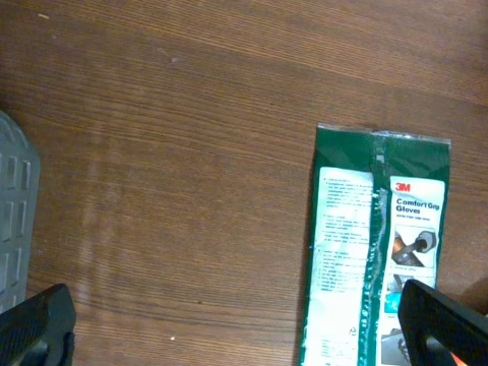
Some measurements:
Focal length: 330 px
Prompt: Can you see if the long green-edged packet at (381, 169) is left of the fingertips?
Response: nope

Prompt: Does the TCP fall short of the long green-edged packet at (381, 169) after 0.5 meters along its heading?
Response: nope

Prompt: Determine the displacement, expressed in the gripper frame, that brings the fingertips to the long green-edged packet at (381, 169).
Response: 0.142 meters to the right, 0.058 meters down and 0.229 meters forward

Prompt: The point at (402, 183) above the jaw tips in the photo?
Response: yep

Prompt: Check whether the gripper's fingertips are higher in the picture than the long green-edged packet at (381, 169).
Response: nope

